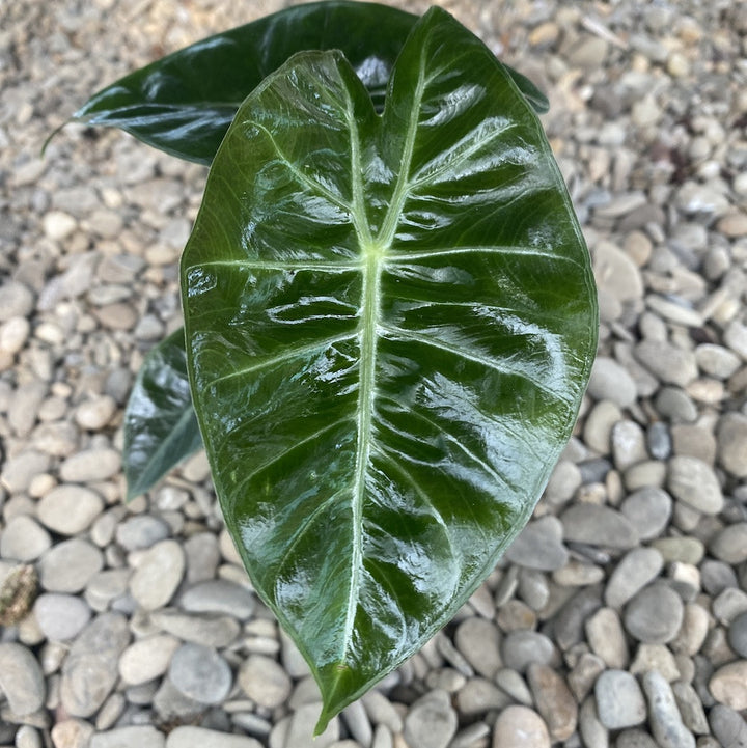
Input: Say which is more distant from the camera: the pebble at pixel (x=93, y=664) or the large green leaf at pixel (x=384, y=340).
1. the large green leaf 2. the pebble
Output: 2
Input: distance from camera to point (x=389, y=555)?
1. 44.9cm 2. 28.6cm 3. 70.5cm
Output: 2
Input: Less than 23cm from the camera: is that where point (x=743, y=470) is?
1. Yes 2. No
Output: 2
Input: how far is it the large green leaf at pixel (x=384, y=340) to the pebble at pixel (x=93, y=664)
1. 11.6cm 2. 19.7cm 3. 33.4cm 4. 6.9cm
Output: 2
